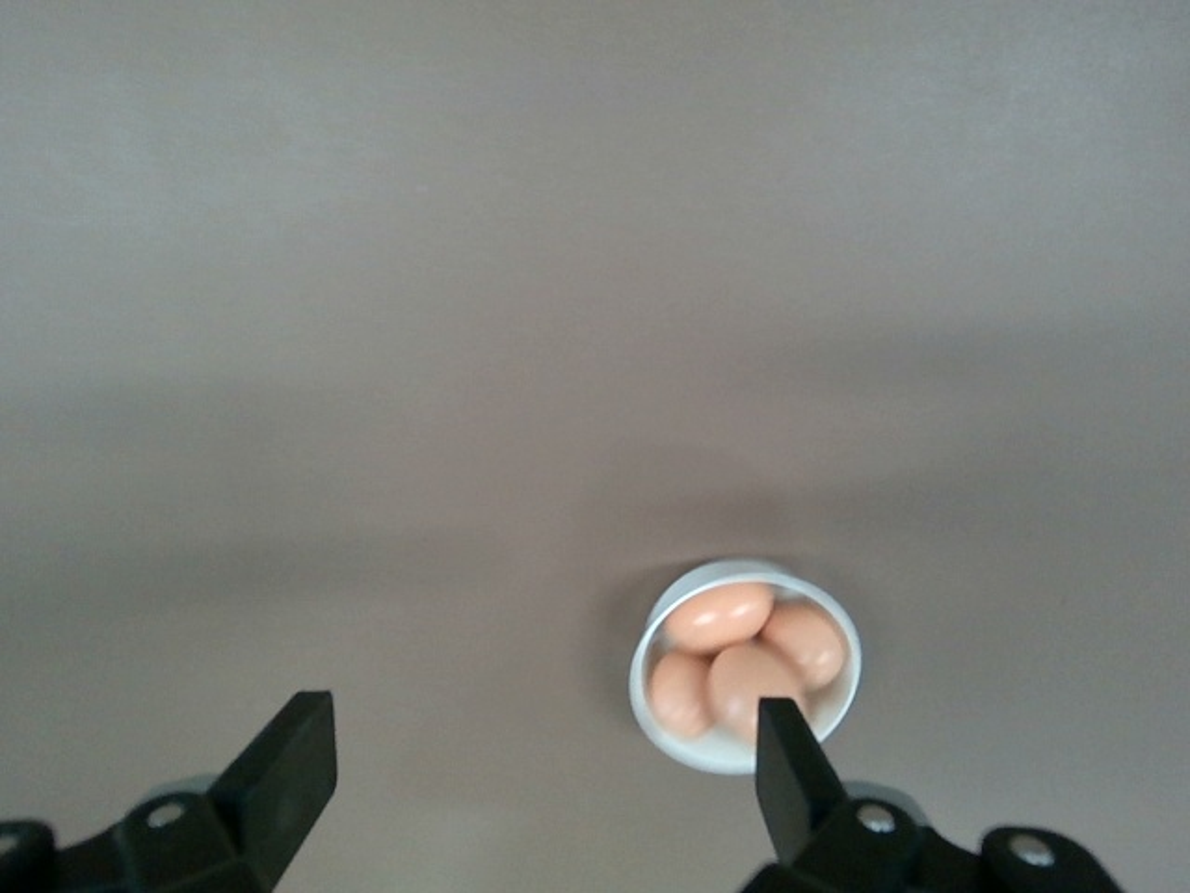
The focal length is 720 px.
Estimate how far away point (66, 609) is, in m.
0.405
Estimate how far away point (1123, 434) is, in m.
0.385
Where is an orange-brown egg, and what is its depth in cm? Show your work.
Location: (726, 614)
Edge pixels: (670, 636), (773, 597)
Span in pixels = sqrt((773 - 670)^2 + (636 - 597)^2) = 110 px
True span ≈ 5.9 cm
Depth = focal length * true span / span in pixels = 720 * 5.9 / 110 = 38.6 cm
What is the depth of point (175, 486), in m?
0.385
